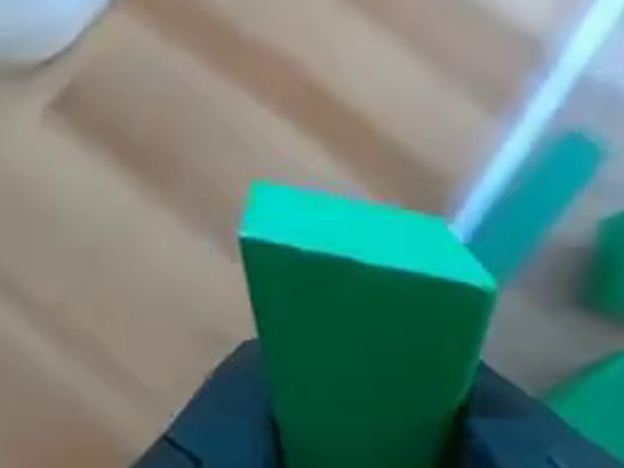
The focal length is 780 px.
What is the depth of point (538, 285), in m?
0.239
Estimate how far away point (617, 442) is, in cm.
20.3
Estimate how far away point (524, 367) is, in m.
0.233
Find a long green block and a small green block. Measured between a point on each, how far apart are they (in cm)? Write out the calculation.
Long green block: pixel (531, 206), depth ≈ 21.8 cm
Small green block: pixel (613, 401), depth ≈ 20.5 cm
Difference across the image ≈ 5.5 cm
Depth difference = 21.8 - 20.5 = 1.3 cm
Distance = √(difference across the image² + depth difference²) = √(5.5² + 1.3²) = 5.7 cm
